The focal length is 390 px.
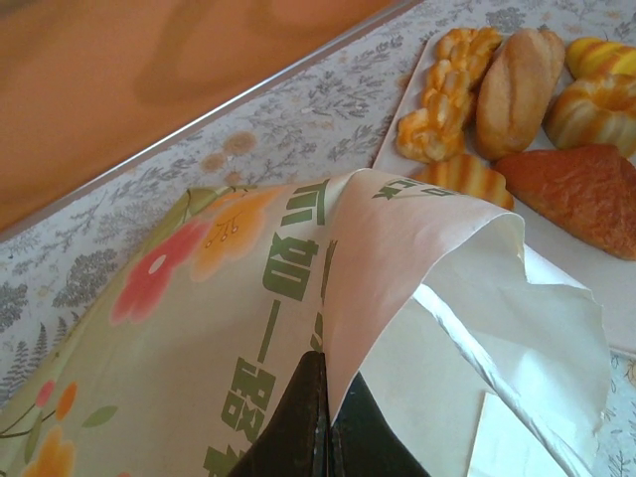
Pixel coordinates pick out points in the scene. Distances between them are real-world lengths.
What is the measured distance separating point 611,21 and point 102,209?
67.0 centimetres

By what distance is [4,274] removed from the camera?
0.407 m

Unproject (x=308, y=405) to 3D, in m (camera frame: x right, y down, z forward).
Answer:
(-0.002, 0.029, 0.066)

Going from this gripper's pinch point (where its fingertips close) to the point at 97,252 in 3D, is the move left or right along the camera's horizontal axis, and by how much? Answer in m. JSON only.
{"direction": "left", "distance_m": 0.235}

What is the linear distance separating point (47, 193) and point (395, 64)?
0.469 m

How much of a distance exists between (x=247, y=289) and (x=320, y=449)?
90 millimetres

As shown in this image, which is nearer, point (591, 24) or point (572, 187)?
point (572, 187)

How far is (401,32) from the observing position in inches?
21.34

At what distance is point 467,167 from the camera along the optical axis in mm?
347

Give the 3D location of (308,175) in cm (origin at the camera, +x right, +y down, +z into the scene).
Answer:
(-1.1, -6.8, 42.4)

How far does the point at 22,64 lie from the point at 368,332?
1.532 ft

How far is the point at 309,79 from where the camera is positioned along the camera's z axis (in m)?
0.515

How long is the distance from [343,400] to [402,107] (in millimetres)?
432

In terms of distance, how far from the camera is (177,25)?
44.3 cm

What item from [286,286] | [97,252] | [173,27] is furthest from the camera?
[173,27]

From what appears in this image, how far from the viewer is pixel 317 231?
0.135 meters

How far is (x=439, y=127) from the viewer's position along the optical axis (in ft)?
1.320

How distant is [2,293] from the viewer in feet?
1.293

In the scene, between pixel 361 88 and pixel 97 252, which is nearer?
pixel 97 252

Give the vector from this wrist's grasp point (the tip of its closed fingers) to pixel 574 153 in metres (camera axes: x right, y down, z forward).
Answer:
(0.223, -0.107, 0.241)

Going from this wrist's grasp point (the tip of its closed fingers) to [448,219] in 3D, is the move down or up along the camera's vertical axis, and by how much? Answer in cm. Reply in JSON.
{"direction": "up", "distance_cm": 3.8}

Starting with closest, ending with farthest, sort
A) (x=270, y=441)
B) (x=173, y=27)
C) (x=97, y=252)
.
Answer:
(x=270, y=441) < (x=97, y=252) < (x=173, y=27)

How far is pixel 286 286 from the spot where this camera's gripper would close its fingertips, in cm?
4.4

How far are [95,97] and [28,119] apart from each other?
72 mm

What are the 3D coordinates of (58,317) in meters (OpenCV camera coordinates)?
(-0.252, 0.077, 0.370)

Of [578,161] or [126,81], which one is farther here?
[126,81]

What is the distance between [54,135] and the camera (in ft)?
1.433
